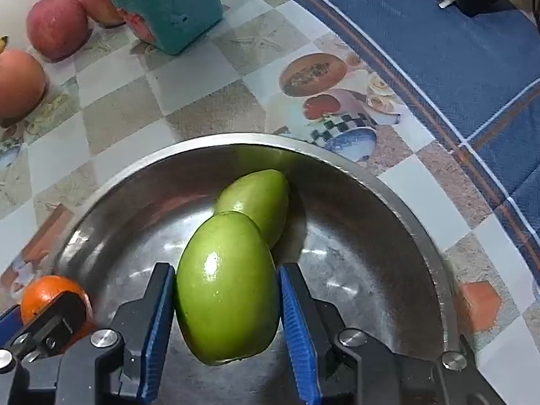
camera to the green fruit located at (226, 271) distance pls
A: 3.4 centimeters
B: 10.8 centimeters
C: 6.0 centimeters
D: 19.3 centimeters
B: 10.8 centimeters
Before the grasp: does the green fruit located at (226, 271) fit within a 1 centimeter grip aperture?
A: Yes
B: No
B: No
